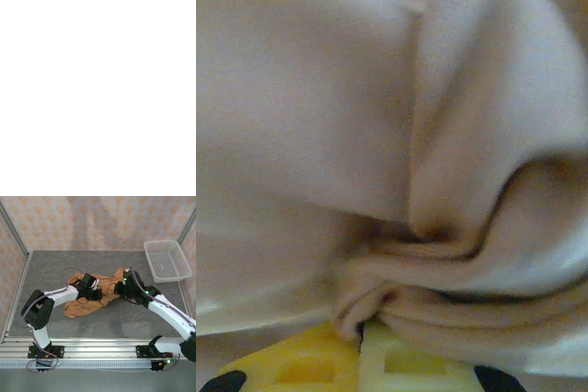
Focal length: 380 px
What is the Euclidean distance between pixel <380, 305> and pixel <526, 309>? In millimeters, please. Just the number.
Answer:
31
What's the camera depth reading for pixel <275, 164>? In millimeters, please. Just the number.
Answer:
97
What's the depth of pixel <380, 305> in this frame? In millimeters, please. Just the number.
Answer:
87
Along the viewing direction, how far away is pixel <293, 219>? In millimeters, please. Just the number.
Answer:
101
